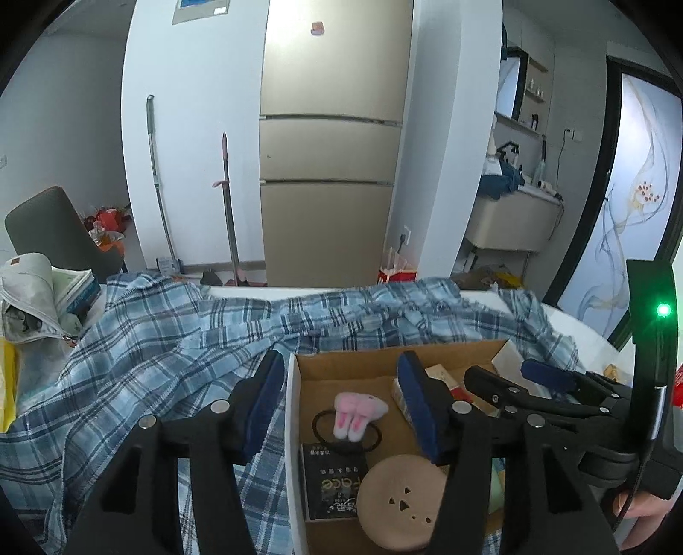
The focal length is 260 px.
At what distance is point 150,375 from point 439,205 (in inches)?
49.75

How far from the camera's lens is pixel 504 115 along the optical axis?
1.211 meters

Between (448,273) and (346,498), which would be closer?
(346,498)

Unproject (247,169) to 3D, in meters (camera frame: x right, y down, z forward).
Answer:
(-0.515, -0.652, 1.273)

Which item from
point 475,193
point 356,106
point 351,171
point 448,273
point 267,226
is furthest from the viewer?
point 448,273

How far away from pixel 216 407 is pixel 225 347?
0.668ft

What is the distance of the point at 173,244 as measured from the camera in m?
1.438

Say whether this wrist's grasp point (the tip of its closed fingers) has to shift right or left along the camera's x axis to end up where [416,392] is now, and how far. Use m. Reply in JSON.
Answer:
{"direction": "right", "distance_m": 0.027}

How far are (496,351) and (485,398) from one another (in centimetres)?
14.8

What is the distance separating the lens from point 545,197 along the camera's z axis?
1.165 metres

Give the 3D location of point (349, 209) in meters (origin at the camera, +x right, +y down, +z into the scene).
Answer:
(0.033, -0.311, 1.015)

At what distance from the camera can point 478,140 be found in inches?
37.99

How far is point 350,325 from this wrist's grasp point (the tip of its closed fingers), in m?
0.170

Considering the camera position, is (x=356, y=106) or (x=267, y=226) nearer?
(x=356, y=106)

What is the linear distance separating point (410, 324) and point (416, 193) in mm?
1171

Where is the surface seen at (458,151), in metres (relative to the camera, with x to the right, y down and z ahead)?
(0.534, -0.622, 0.993)

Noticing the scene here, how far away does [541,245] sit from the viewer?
1.418 m

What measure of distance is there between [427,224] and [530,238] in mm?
813

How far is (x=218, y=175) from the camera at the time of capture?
1.255 metres

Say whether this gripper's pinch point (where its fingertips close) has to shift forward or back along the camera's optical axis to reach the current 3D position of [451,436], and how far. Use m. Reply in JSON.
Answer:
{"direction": "back", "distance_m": 0.067}

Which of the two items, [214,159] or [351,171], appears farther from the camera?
[214,159]

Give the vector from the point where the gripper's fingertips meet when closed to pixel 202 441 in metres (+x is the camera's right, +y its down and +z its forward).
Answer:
(-0.037, 0.007, -0.076)

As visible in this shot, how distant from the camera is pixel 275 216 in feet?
3.213

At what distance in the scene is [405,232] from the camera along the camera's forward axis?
147.4cm

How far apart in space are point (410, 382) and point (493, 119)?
1397mm

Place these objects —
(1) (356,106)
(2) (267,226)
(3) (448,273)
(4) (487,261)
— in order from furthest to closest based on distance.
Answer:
(4) (487,261)
(3) (448,273)
(2) (267,226)
(1) (356,106)

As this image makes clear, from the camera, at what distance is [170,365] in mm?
217
